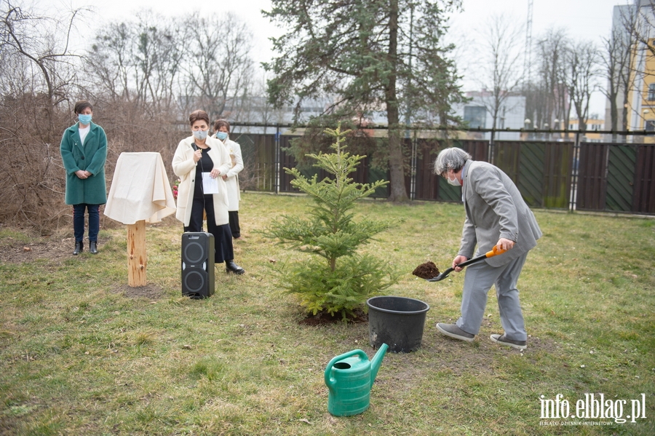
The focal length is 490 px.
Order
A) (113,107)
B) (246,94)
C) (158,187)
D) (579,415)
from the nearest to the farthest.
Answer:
(579,415)
(158,187)
(113,107)
(246,94)

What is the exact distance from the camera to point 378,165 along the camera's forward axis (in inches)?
586

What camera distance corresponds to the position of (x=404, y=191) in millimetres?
15430

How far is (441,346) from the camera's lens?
14.2 ft

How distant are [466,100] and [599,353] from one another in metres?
11.2

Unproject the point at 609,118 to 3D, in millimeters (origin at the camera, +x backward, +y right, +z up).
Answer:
(-44688, 25787, 9117)

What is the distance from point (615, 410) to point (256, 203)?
11.6m

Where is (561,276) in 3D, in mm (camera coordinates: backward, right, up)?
(-6988, 3346, -843)

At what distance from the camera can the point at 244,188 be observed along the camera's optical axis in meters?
17.2

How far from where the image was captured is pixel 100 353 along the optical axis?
3.94m

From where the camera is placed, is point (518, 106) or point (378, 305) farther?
point (518, 106)

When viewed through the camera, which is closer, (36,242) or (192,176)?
(192,176)

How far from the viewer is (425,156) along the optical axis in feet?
51.5

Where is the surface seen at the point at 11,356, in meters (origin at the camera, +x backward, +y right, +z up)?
(-3.81, -2.47, -1.08)

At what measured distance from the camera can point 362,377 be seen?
3.10 meters

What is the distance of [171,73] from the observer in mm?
30688

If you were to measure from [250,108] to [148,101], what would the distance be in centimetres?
2145

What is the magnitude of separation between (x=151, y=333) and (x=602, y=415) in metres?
3.63

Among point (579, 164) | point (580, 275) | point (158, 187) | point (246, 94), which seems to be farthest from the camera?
point (246, 94)

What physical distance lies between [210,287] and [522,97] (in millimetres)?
49990

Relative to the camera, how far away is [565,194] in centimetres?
1456

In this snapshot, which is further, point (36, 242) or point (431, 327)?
point (36, 242)

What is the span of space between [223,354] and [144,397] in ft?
2.83
